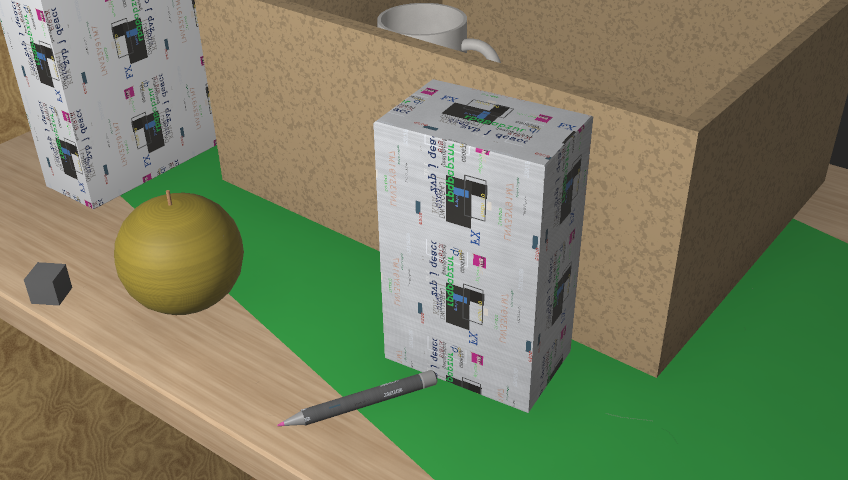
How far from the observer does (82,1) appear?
26.63 inches

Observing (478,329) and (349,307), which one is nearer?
(478,329)

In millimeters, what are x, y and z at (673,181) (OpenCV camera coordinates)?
(135, -32, 503)

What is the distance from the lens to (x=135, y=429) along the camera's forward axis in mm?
1334

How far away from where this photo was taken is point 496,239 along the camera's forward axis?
1.629ft

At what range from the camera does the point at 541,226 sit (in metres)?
0.478

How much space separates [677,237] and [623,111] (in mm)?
77

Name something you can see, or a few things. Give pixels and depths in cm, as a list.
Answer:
- box [480,236]: 50.1 cm

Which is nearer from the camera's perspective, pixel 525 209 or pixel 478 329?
pixel 525 209

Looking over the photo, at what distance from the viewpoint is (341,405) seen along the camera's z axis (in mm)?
547

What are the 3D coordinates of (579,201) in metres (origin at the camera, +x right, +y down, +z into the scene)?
(0.087, -0.022, 0.523)

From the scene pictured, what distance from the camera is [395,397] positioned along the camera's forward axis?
562 mm

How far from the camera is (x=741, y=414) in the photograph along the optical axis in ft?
1.800

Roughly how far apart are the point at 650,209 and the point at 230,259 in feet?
0.883

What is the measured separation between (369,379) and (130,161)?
31.4 cm

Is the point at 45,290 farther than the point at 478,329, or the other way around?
the point at 45,290

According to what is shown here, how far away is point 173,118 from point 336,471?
38.7cm

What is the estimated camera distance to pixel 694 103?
0.798 m
